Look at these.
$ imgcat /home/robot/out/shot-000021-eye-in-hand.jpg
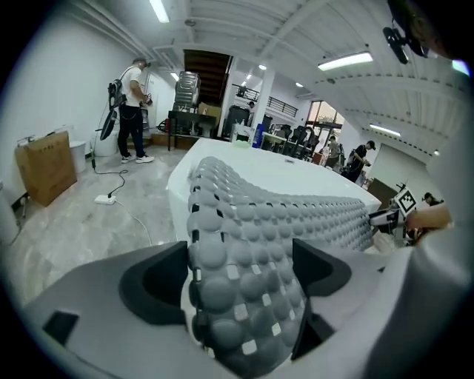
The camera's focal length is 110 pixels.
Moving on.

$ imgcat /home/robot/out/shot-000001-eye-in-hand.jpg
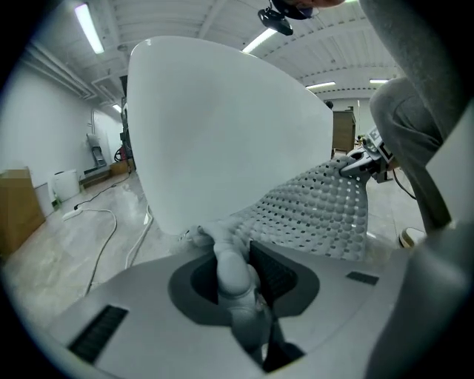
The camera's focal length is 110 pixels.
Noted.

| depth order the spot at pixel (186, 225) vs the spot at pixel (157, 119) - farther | The spot at pixel (186, 225) |
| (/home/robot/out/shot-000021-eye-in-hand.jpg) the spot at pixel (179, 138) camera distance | 239 centimeters |
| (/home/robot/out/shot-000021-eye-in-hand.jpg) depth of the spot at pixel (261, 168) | 85 centimeters |
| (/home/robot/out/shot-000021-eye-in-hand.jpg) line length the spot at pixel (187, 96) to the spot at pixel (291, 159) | 296 centimeters |
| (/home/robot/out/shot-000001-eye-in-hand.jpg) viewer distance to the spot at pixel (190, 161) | 26 centimeters |
